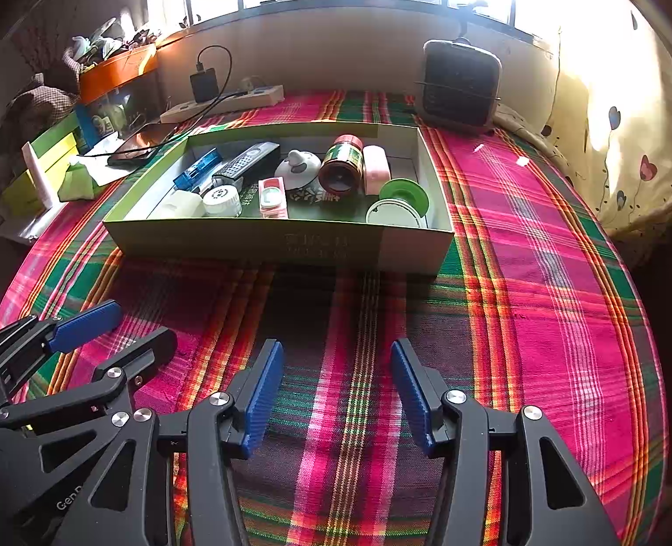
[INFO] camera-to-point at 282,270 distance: 16 centimeters
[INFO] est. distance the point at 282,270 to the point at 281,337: 4 centimeters
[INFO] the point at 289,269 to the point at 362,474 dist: 12 centimeters
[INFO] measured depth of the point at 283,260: 16 centimeters
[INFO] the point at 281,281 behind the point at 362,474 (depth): 6 centimeters
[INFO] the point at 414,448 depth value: 10 centimeters
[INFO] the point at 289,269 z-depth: 16 centimeters
